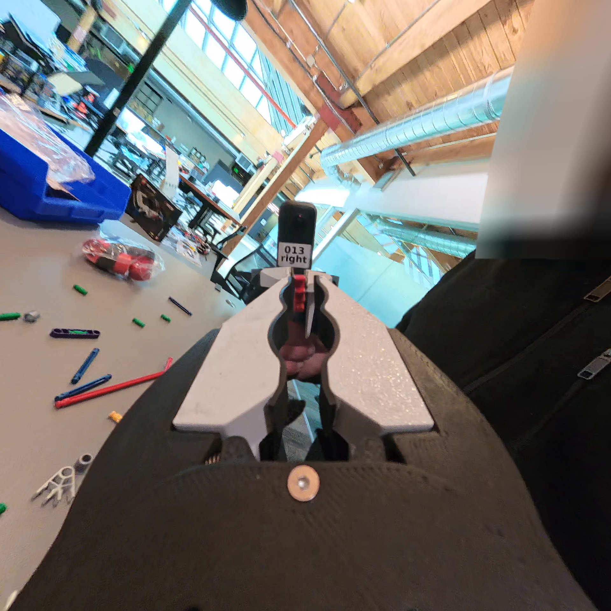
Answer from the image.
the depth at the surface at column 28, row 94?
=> 211.6 centimeters.
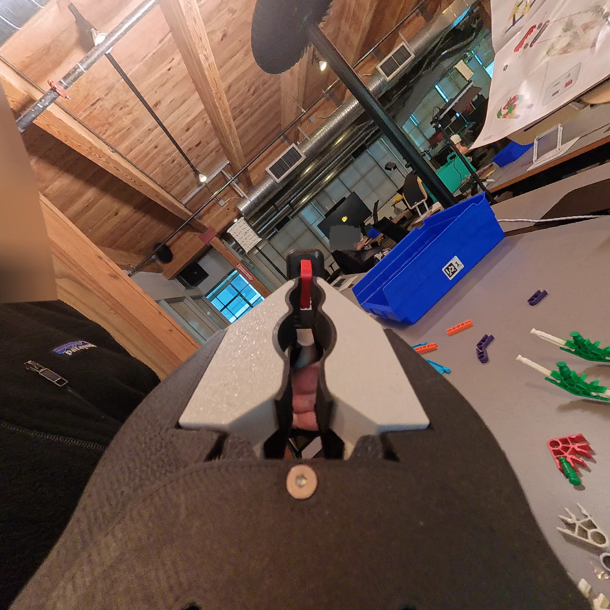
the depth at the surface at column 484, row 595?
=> 3.7 centimeters.
